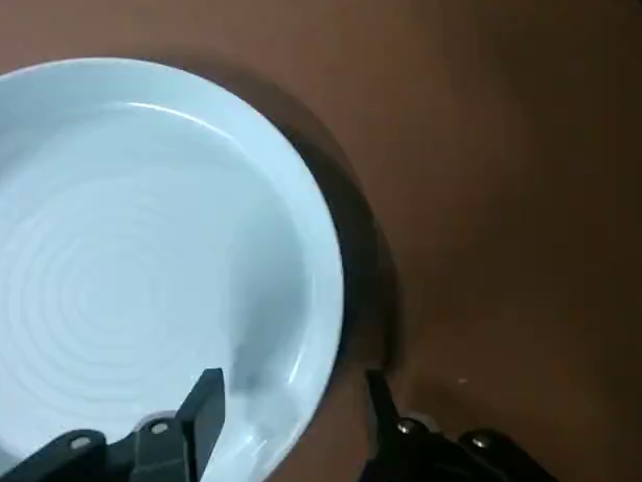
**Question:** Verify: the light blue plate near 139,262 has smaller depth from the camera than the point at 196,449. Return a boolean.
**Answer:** false

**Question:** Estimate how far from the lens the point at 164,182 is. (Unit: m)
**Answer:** 0.165 metres

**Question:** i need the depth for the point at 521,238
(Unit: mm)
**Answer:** 174 millimetres

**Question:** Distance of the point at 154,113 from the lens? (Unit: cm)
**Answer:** 16.8 centimetres

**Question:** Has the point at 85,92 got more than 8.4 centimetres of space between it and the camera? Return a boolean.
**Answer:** true

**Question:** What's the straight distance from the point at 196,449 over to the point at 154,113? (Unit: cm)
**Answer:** 13.0 centimetres

